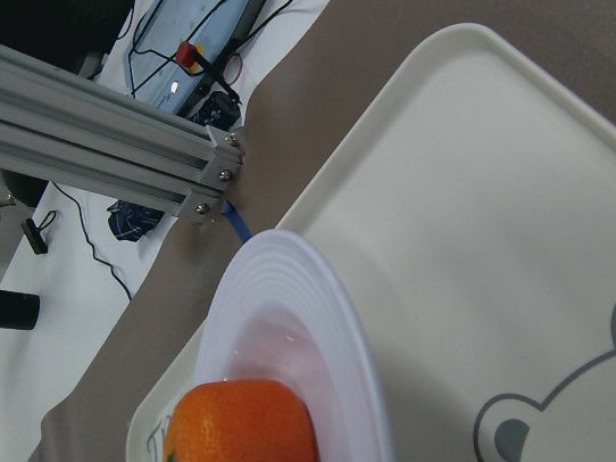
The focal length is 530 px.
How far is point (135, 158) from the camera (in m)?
0.340
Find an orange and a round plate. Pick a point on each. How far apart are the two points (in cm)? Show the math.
Orange: pixel (241, 456), depth ~ 17.9 cm
Round plate: pixel (281, 323), depth ~ 20.9 cm
Gap across the image ~ 4.3 cm
Depth gap = 20.9 - 17.9 = 3.0 cm
Total distance = sqrt(gap across the image**2 + depth gap**2) = sqrt(4.3**2 + 3.0**2) = 5.2 cm
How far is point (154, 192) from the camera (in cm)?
36.9
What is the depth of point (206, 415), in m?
0.186
